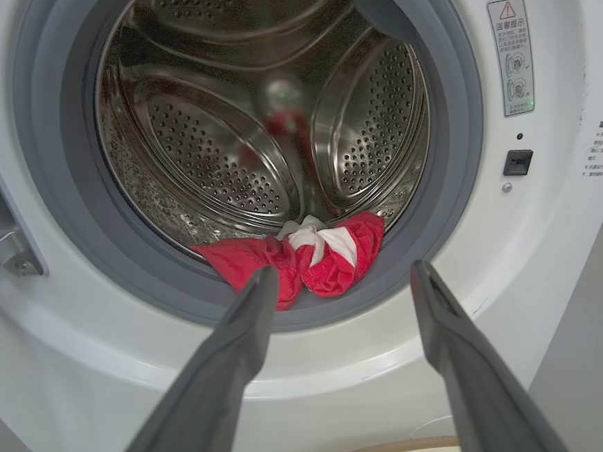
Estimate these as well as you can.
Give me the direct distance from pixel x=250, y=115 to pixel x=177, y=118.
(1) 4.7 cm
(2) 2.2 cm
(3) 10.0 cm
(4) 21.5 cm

(3)

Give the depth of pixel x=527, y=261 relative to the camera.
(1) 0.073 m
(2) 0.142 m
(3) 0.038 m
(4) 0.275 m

(4)

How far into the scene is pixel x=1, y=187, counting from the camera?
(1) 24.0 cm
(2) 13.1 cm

(1)

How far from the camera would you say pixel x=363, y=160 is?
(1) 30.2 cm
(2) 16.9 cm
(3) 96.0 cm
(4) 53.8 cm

(4)

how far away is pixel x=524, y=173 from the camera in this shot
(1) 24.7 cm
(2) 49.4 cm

(1)

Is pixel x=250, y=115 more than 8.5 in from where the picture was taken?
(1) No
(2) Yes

(2)

